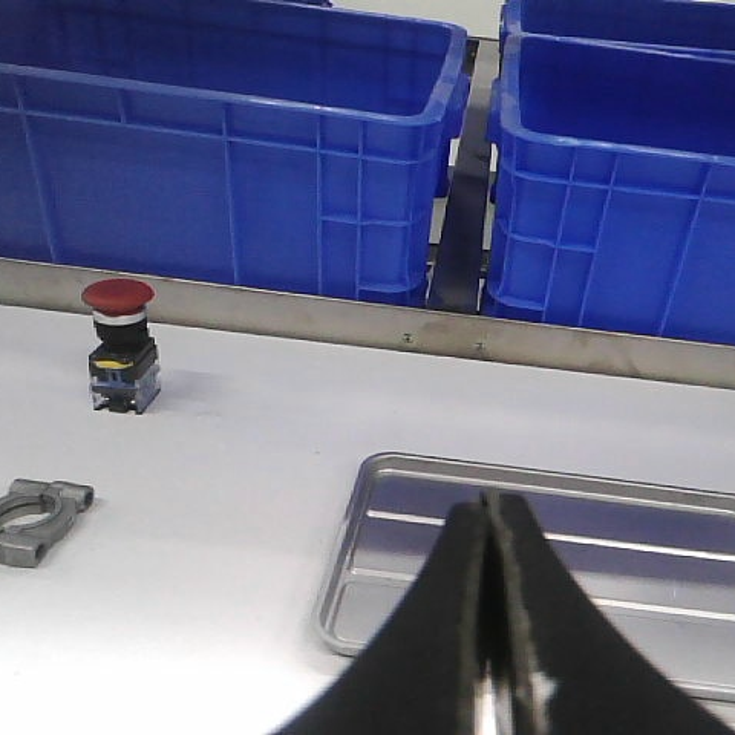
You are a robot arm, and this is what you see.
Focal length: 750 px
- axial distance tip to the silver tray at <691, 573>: 0.232 m.
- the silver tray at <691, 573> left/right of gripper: Right.
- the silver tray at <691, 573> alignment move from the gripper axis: Right 0.108 m, down 0.177 m.
